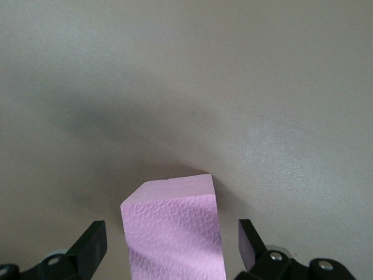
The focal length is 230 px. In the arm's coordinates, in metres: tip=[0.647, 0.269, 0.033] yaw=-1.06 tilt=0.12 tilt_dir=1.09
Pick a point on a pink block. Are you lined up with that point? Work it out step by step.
Pink block: at (174, 230)
Where the gripper would land: (173, 222)
Gap right in the picture ≈ 0.006 m
Gap up in the picture ≈ 0.008 m, ignoring height (the point only appears below the landing spot because of the viewpoint)
Picture right, in the arm's axes = (cos(yaw), sin(yaw)) = (cos(-1.06), sin(-1.06)) = (0.489, -0.872)
Picture up, in the arm's axes = (-sin(yaw), cos(yaw)) = (0.872, 0.489)
Move = gap right × picture right + gap up × picture up = 0.006 × (0.489, -0.872) + 0.008 × (0.872, 0.489) = (0.010, -0.001) m
New position = tip + move = (0.647, 0.269) + (0.010, -0.001) = (0.657, 0.268) m
Distance to move = √(0.010² + (-0.001)²) = 0.010 m
Lined up (within 0.02 m)? 0.010 < 0.02, so yes
